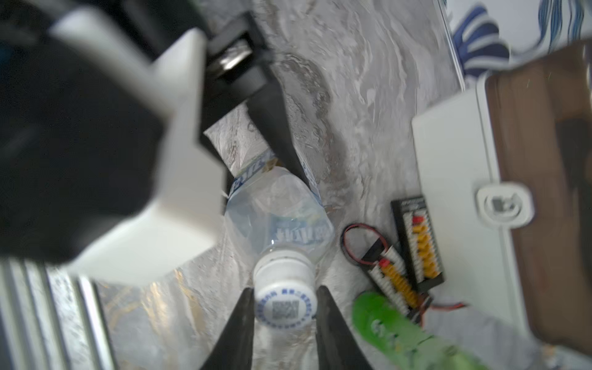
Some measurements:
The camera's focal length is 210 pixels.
[request] If a robot asked for the item further left, in the camera's view, chose wrongly, which did it take, the green bottle at (416, 350) or the QR code?
[reply] the green bottle
[request] If this photo were printed on thin paper and viewed through the back against a light, would the green bottle at (416, 350) appear to the left or right of the QR code?
[reply] left
[request] If the only one of the QR code and the green bottle at (416, 350) left unmoved is the one nearest the lens, is the QR code left unmoved?
[reply] yes
[request] Someone ordered these by distance from the lens, farthest first: the green bottle at (416, 350), then the QR code. Is that wrong or correct?
[reply] correct
